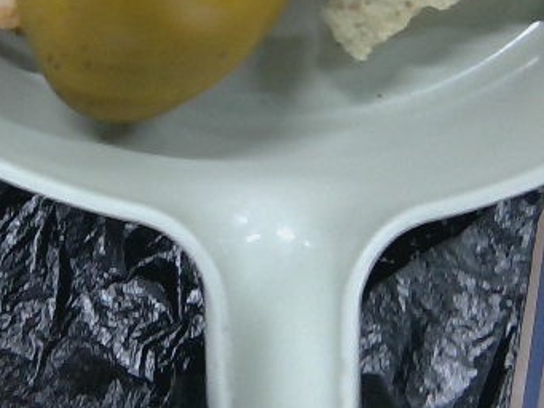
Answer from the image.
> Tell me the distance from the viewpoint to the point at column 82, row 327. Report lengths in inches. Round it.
about 14 inches
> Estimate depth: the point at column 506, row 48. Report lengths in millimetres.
about 186 millimetres
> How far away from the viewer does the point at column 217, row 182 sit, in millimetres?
about 161 millimetres
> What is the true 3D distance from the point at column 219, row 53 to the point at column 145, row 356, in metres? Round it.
about 0.24 metres
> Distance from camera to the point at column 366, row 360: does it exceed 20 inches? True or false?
false
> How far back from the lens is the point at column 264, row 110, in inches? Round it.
about 7 inches
